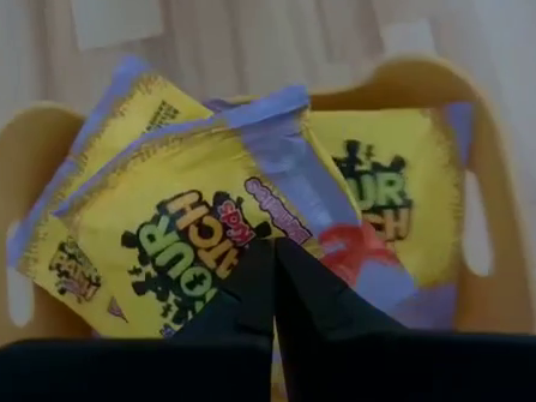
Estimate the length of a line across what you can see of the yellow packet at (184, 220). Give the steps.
Real size: about 7.0 cm
Edge pixels: (98, 266), (317, 151)
Size in pixels = sqrt((317 - 98)^2 + (266 - 151)^2) = 247 px
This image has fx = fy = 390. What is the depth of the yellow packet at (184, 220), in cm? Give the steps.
Depth = focal length * real size / size in pixels = 390 * 7.0 / 247 = 11.1 cm
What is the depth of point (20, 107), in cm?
17.9
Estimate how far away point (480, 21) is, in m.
0.174
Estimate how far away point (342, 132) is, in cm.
11.9
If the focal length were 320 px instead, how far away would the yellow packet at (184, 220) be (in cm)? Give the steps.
Depth = focal length * real size / size in pixels = 320 * 7.0 / 247 = 9.1 cm
